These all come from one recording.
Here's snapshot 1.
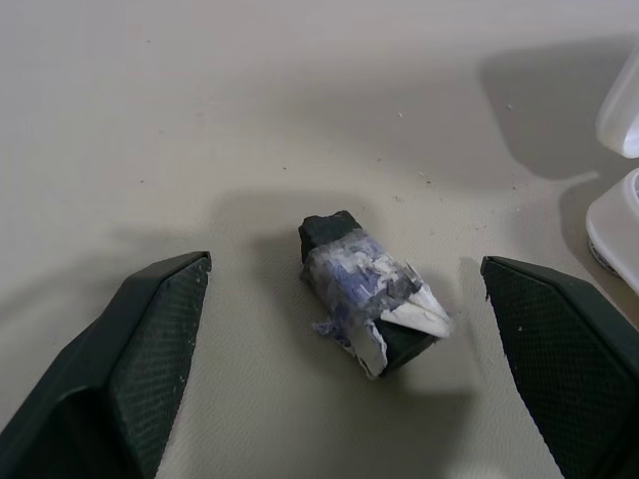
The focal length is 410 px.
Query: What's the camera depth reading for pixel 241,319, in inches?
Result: 4.0
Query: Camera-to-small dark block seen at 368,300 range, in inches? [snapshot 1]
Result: 3.7
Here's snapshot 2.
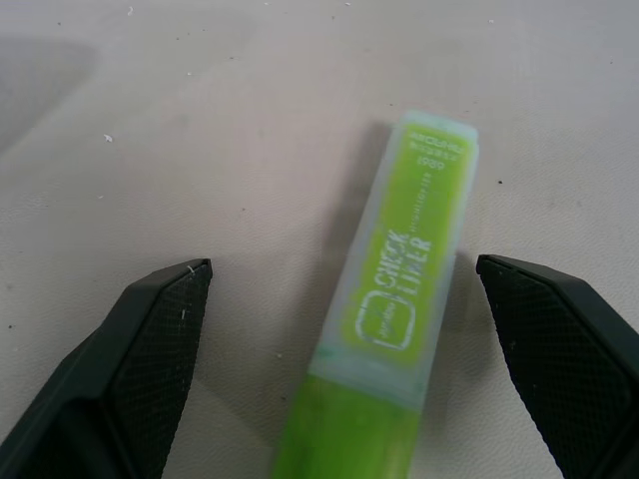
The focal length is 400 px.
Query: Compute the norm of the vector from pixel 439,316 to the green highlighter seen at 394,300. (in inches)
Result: 0.5
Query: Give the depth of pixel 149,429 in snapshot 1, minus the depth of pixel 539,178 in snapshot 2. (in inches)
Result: -2.4
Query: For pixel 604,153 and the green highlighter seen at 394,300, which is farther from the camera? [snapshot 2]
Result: pixel 604,153
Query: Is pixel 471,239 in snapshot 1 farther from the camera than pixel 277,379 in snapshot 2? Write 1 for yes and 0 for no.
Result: 1
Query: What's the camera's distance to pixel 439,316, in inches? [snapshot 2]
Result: 3.5
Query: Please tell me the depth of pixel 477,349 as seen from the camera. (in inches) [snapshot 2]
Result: 3.9
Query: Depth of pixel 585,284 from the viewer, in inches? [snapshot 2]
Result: 2.8
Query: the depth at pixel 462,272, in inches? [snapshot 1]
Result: 4.6
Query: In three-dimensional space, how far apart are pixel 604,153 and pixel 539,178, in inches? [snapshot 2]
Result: 1.1
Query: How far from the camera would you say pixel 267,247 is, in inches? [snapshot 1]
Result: 4.5
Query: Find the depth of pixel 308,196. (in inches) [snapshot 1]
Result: 5.0
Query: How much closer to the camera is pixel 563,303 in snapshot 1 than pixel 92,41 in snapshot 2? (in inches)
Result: 3.0
